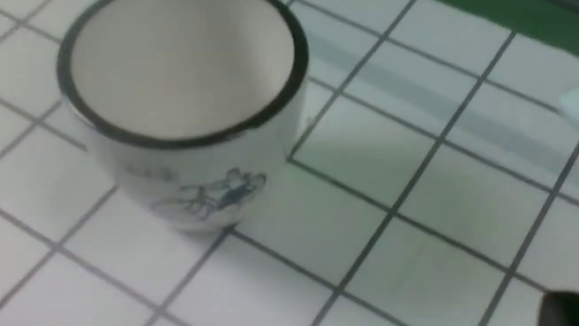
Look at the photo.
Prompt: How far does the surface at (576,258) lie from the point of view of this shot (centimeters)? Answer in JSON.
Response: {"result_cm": 28.2}

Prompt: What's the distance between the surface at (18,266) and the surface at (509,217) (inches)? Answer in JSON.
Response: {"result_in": 7.0}

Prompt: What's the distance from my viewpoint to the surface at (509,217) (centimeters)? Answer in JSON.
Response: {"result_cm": 29.3}

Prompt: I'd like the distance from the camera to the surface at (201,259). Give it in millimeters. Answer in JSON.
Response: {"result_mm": 288}

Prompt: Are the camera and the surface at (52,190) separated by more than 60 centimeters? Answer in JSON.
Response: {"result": false}

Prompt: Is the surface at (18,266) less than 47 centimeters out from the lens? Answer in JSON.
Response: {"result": true}

